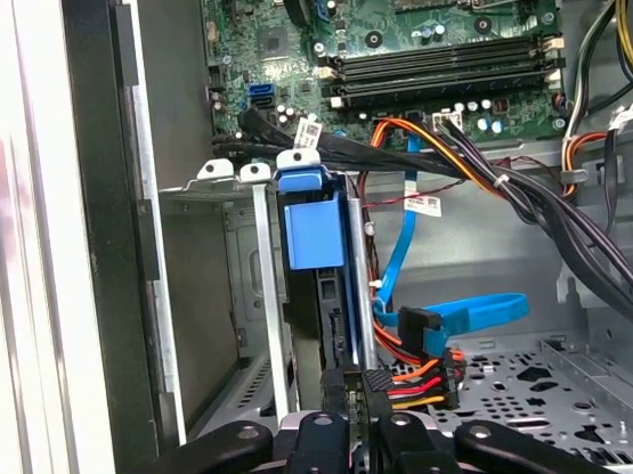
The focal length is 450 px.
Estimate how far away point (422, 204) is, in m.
0.272
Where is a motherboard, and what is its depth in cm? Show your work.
Pixel: (343, 34)
Endpoints: (205, 40), (561, 40)
Size in the image = 561 - 205 = 356 px
Actual size ≈ 24.1 cm
Distance = focal length × actual size / size in the image = 450 × 24.1 / 356 = 30.5 cm
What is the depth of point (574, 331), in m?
0.325
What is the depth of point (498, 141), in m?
0.311
